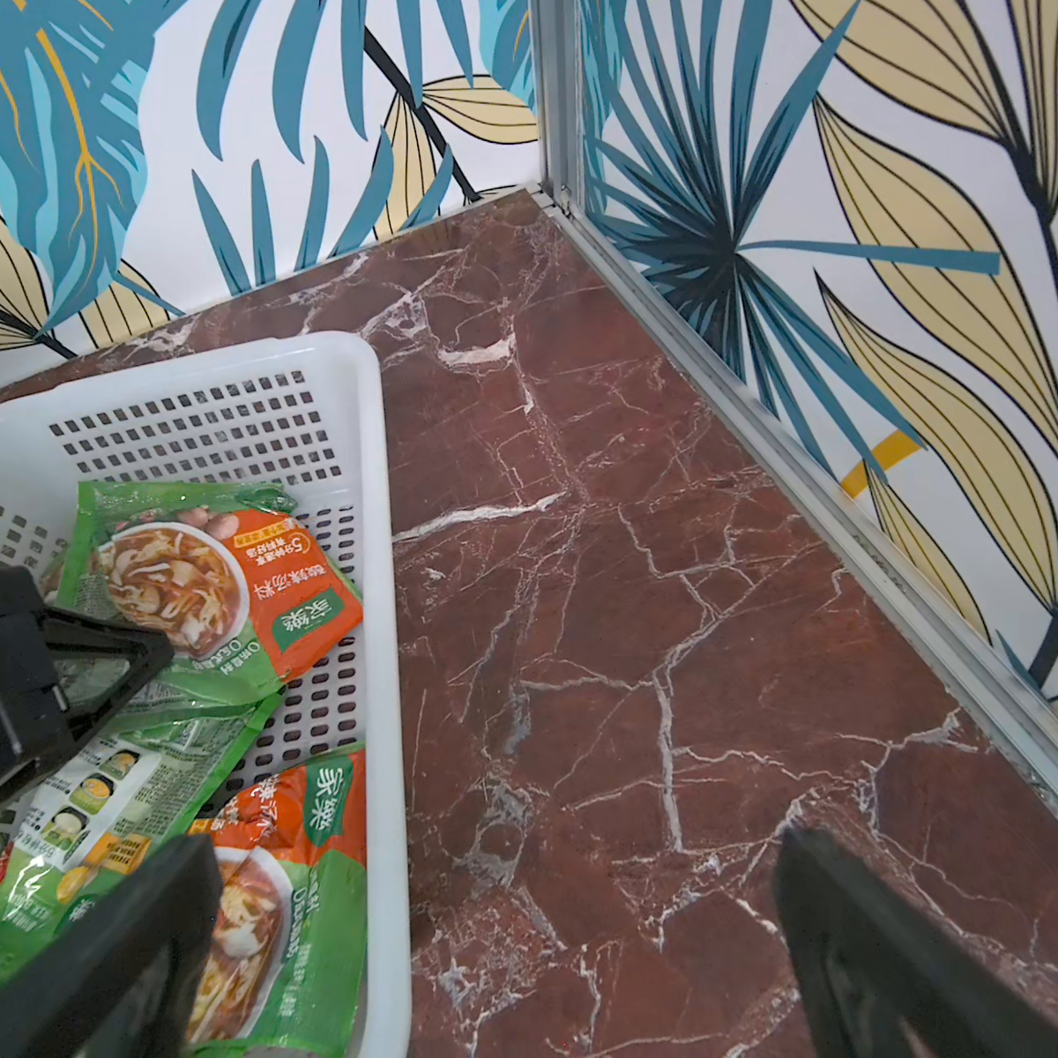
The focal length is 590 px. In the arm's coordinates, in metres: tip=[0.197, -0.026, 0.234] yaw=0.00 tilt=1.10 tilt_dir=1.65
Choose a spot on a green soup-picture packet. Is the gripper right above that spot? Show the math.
Green soup-picture packet: pixel (209, 579)
Where the gripper would land: (569, 944)
Error right in the image ≈ -0.204 m
Error up in the image ≈ 0.171 m
Image right, in the arm's axes = (cos(yaw), sin(yaw)) = (cos(0.00), sin(0.00)) = (1.000, 0.000)
Image up, in the arm's axes = (-sin(yaw), cos(yaw)) = (0.000, 1.000)
Move = error right · image right + error up · image up = -0.204 · (1.000, 0.000) + 0.171 · (0.000, 1.000) = (-0.204, 0.171) m
New position = tip + move = (0.197, -0.026) + (-0.204, 0.171) = (-0.007, 0.145) m
Distance to move = √((-0.204)² + 0.171²) = 0.266 m
Lined up (within 0.02 m)? 0.266 ≥ 0.02, so no
